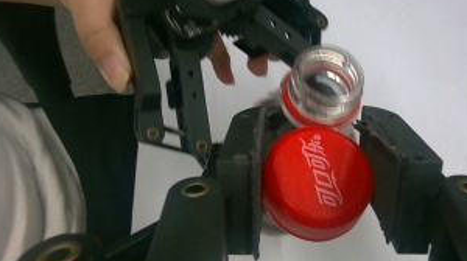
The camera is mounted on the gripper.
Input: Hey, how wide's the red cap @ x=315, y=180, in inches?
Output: 1.1
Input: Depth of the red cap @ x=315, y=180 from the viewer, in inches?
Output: 3.4
